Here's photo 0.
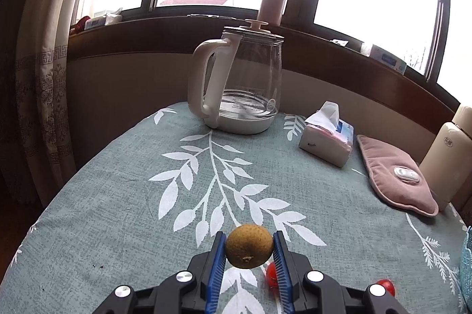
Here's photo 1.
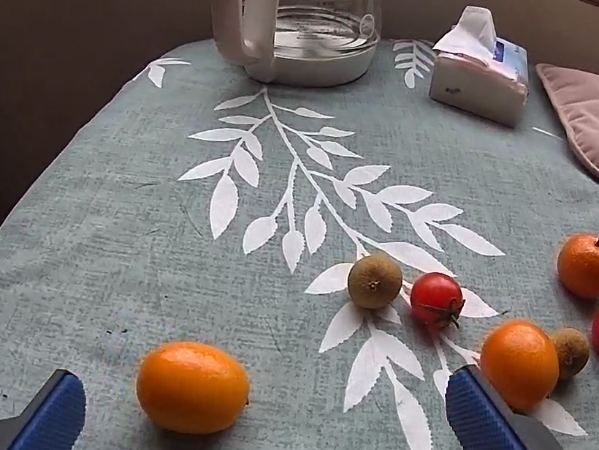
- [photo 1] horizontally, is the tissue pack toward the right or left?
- Right.
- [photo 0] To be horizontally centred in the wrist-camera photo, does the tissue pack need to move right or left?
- Left.
